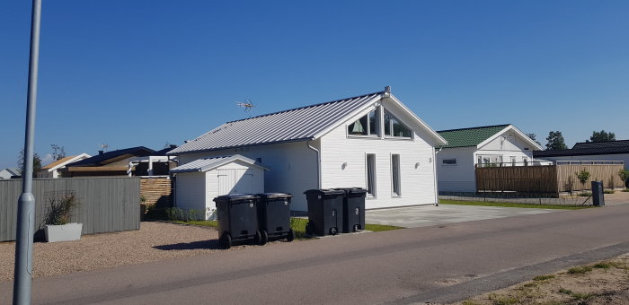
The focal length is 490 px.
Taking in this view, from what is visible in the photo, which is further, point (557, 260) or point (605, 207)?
point (605, 207)

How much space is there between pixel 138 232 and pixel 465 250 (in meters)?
10.0

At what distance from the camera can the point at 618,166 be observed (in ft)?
111

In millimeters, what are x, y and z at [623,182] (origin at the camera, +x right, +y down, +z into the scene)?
(21466, 2093, 33844)

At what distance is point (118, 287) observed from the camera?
7906mm

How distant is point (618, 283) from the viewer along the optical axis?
7.10 metres

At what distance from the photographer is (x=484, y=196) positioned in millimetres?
28703

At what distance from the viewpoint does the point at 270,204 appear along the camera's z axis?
12.5 m

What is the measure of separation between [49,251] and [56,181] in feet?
10.6

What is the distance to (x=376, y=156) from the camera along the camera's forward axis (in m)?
21.9

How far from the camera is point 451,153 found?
3388cm

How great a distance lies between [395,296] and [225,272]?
135 inches

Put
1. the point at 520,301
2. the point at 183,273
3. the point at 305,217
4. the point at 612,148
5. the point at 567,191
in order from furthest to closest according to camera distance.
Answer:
the point at 612,148 > the point at 567,191 > the point at 305,217 > the point at 183,273 > the point at 520,301

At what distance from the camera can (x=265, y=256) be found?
10578 millimetres

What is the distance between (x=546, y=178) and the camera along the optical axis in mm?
28656

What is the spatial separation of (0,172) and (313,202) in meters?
7.74

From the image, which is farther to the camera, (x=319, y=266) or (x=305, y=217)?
(x=305, y=217)

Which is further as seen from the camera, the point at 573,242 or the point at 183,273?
the point at 573,242

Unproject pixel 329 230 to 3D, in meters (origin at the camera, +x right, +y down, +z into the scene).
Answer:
(0.41, 2.19, 13.56)

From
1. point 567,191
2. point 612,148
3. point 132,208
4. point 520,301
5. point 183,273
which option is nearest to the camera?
point 520,301

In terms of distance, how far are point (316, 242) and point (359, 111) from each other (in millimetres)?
9861

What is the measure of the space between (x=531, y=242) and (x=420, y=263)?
3.89 meters

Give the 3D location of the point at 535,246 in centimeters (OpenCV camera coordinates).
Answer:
(503, 213, 1105)
